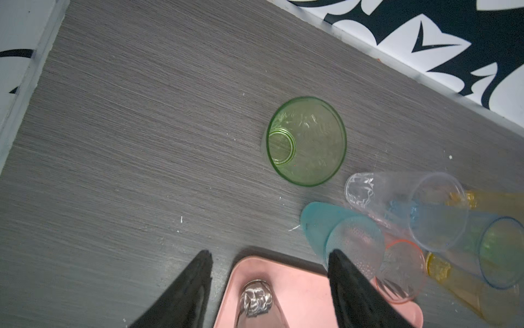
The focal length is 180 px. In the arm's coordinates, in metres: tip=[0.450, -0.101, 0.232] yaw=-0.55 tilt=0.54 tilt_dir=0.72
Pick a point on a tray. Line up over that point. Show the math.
Tray: pixel (300, 278)
Where the gripper would land: (243, 196)
Gap right in the picture ~ 0.099 m
Gap up in the picture ~ -0.136 m
Picture right, in the arm's axes = (cos(yaw), sin(yaw)) = (cos(-0.55), sin(-0.55)) = (0.853, -0.523)
Picture up, in the arm's axes = (-sin(yaw), cos(yaw)) = (0.523, 0.853)
Move = gap right * picture right + gap up * picture up = 0.099 * (0.853, -0.523) + (-0.136) * (0.523, 0.853) = (0.013, -0.168) m
Goal = tip + move = (0.450, -0.101) + (0.013, -0.168) = (0.463, -0.269) m
Length of the move = sqrt(0.013**2 + (-0.168)**2) = 0.169 m
Lined up before the move (within 0.02 m)? 0.169 >= 0.02, so no
